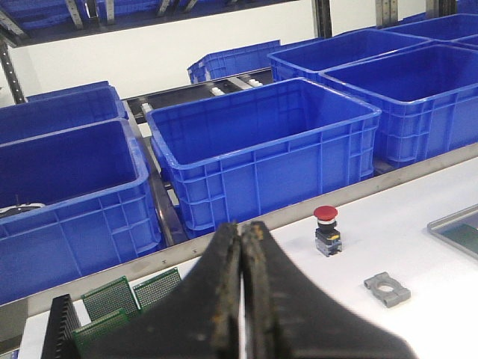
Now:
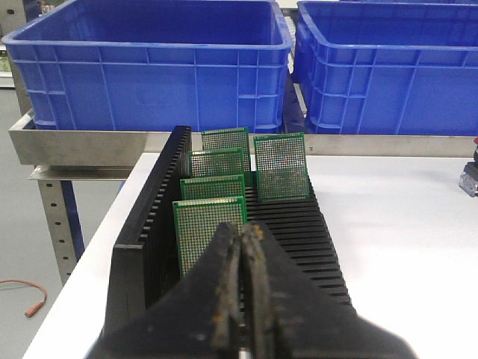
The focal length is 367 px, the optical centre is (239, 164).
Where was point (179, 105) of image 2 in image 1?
[53, 259]
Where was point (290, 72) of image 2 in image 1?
[159, 170]
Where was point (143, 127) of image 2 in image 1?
[21, 292]
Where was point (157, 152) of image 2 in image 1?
[43, 314]
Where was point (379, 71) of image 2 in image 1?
[228, 174]
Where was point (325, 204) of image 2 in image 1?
hidden
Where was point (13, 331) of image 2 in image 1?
out of view
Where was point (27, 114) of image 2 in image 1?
out of view
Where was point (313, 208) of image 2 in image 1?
hidden
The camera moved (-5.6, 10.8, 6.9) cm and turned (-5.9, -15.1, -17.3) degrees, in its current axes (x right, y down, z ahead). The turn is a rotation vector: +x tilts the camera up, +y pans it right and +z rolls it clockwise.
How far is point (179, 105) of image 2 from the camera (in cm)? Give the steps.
Match in image 1: (53, 259)
Lens distortion: small
Without the rotation = (53, 259) rotated by (5.9, 15.1, 17.3) degrees = (151, 174)
Disparity in y = 174 − 105 = 69 px
Pixels from centre = 174 − 164 = 10 px
Depth = (focal length × move down − pixels from centre × move ahead) ÷ disparity = (367 × 10.8 − 10 × 6.9) ÷ 69 = (3963.6 − 69) ÷ 69 = 3894.6 ÷ 69 = 56.4 cm
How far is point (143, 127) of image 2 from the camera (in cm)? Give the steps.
Match in image 1: (21, 292)
Lens distortion: small
Without the rotation = (21, 292) rotated by (5.9, 15.1, 17.3) degrees = (120, 192)
Disparity in y = 192 − 127 = 65 px
Pixels from centre = 192 − 164 = 28 px
Depth = (focal length × move down − pixels from centre × move ahead) ÷ disparity = (367 × 10.8 − 28 × 6.9) ÷ 65 = (3963.6 − 193.2) ÷ 65 = 3770.4 ÷ 65 = 58.0 cm
